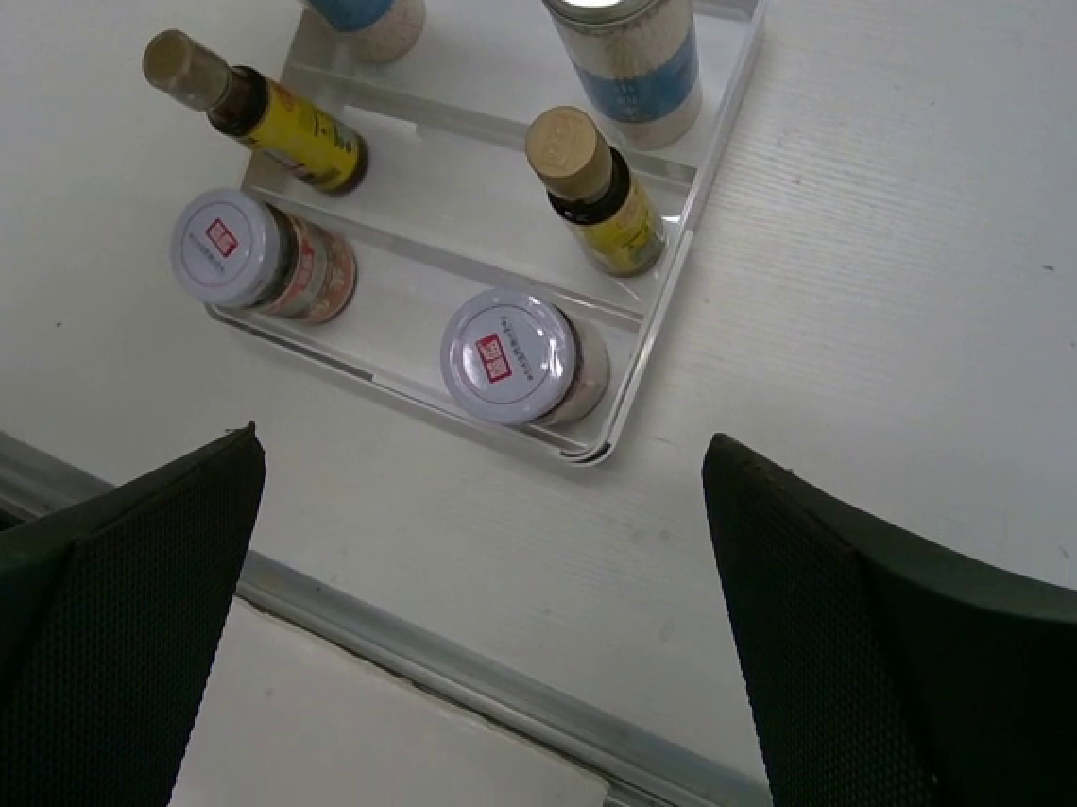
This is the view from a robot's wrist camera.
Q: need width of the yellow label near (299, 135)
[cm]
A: My estimate is 3.5cm.
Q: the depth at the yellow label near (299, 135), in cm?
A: Somewhere near 40.3cm.
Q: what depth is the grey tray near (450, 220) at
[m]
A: The depth is 0.449m.
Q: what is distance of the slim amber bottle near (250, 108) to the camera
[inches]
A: The slim amber bottle near (250, 108) sits about 14.5in away.
